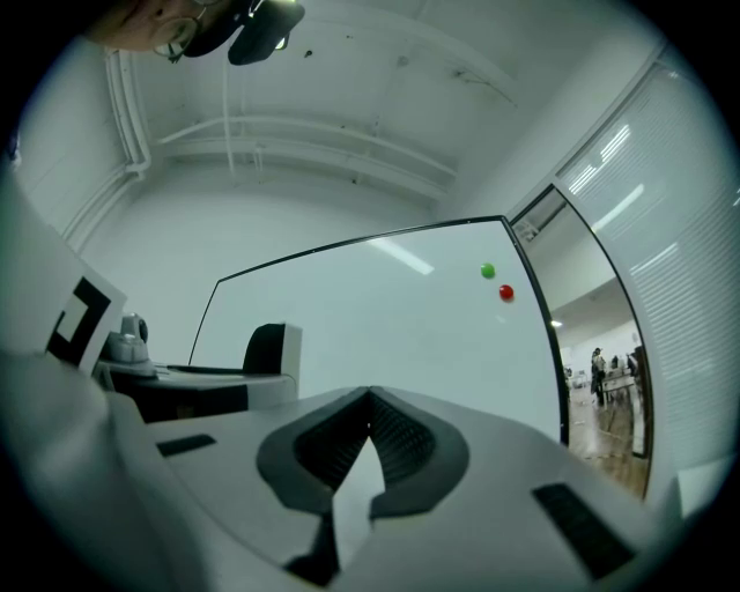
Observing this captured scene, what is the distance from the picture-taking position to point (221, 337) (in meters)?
0.490

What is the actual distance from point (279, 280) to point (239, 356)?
0.260 meters

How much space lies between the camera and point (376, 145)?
1601 mm

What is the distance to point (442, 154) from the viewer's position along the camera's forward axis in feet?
5.548

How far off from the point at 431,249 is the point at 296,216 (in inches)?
59.51

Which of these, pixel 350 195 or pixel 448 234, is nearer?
pixel 448 234

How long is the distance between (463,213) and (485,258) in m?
1.745

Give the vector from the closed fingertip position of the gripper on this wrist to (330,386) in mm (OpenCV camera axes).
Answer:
(-75, 123, 208)

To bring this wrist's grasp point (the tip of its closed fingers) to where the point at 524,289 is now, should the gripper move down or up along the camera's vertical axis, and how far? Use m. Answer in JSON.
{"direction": "up", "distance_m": 0.067}

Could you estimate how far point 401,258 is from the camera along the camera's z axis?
1.350ft

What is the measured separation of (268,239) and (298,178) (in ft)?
3.176

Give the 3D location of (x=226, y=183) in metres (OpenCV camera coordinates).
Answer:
(-1.523, -1.185, 1.311)

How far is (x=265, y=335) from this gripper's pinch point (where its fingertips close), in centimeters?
9.5

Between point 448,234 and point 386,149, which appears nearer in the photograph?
point 448,234

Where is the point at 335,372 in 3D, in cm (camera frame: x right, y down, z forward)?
(-7.1, 15.0, 32.5)

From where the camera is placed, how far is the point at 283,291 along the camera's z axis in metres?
0.482

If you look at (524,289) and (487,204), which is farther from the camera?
(487,204)

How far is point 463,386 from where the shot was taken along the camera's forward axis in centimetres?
24.8

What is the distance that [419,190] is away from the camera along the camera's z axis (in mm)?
1956

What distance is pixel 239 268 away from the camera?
3.646 feet

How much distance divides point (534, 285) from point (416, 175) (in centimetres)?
217.2

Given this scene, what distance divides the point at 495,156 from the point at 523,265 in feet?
5.812

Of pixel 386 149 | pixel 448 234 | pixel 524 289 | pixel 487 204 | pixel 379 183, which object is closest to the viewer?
pixel 524 289

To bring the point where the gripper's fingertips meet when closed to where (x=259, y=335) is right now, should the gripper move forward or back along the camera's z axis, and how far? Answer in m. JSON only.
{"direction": "forward", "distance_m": 0.034}

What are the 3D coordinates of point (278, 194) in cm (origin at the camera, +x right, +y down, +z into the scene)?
(-94.9, -103.0, 149.4)

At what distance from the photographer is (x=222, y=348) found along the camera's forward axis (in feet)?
1.515

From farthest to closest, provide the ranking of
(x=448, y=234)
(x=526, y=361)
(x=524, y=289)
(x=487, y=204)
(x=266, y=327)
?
(x=487, y=204)
(x=448, y=234)
(x=524, y=289)
(x=526, y=361)
(x=266, y=327)
